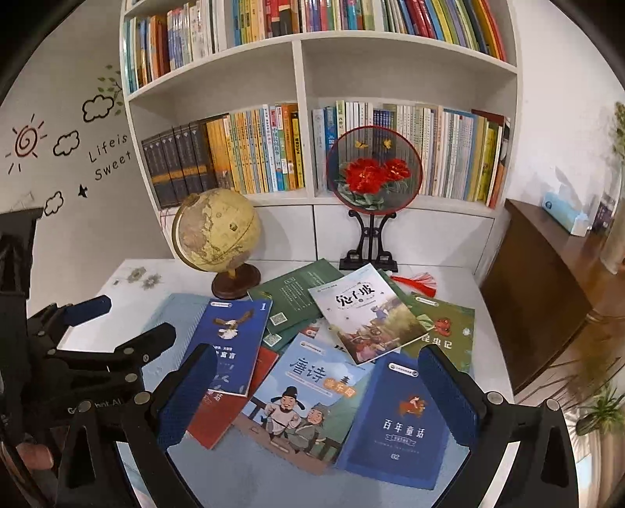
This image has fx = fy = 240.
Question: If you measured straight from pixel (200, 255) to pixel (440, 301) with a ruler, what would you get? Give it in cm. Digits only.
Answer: 55

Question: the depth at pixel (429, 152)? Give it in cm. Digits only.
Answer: 47

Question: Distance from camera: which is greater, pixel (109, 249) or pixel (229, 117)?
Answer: pixel (109, 249)

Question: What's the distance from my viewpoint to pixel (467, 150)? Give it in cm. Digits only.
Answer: 44

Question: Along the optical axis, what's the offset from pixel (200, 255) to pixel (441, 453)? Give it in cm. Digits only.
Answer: -19

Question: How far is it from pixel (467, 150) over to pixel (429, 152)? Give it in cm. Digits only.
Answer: 11

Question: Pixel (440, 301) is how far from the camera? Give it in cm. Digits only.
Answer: 51

